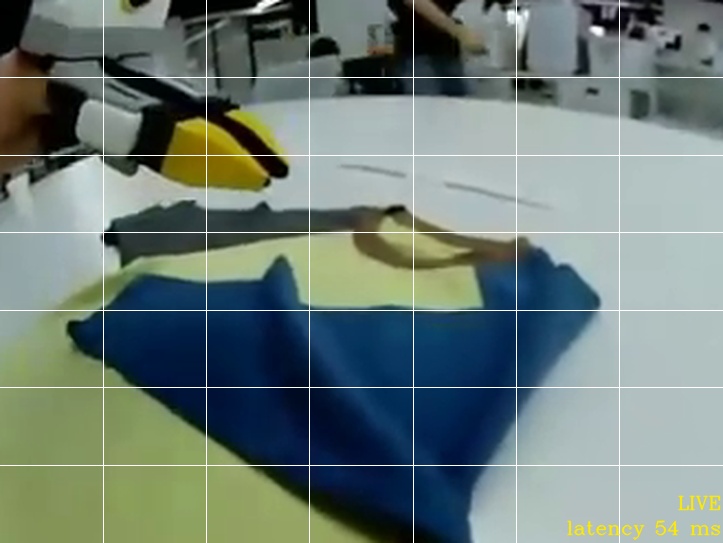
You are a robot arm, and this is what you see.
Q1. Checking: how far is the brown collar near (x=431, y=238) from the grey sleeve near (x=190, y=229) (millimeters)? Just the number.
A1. 238

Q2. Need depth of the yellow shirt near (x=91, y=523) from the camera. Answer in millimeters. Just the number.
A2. 138

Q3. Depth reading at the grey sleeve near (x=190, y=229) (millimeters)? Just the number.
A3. 425

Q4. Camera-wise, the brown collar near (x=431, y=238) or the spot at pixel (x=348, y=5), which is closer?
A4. brown collar near (x=431, y=238)

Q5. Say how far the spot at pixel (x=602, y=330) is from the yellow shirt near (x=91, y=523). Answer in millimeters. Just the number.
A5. 243

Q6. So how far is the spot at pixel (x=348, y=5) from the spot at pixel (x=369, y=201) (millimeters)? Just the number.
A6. 3096

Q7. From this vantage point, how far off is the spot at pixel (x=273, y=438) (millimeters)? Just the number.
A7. 166

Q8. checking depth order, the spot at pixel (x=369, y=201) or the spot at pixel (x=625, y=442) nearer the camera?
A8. spot at pixel (x=625, y=442)

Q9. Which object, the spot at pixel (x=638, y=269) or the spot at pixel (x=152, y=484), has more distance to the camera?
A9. spot at pixel (x=638, y=269)

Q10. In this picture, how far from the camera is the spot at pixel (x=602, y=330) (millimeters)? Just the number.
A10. 203

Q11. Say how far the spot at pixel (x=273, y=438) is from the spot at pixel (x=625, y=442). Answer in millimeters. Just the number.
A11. 132

